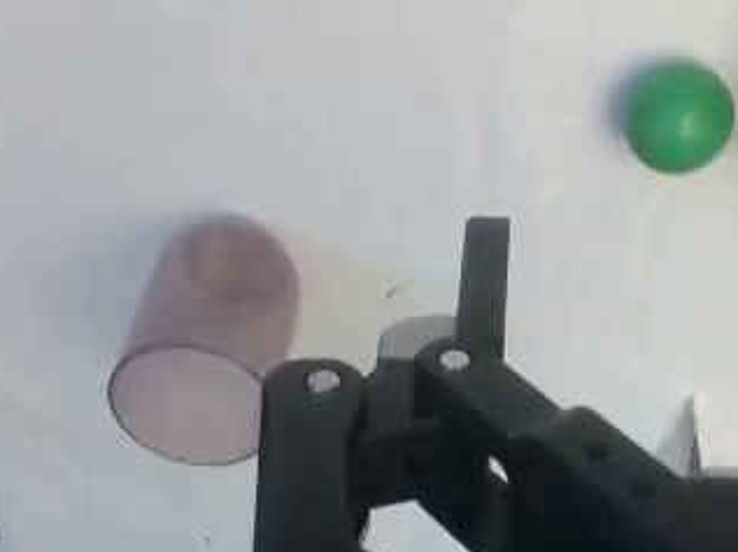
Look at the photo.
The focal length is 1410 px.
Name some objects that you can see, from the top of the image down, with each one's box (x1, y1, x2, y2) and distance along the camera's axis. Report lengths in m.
green ball: [626, 61, 736, 175]; 0.552 m
purple translucent cup: [107, 217, 300, 466]; 0.580 m

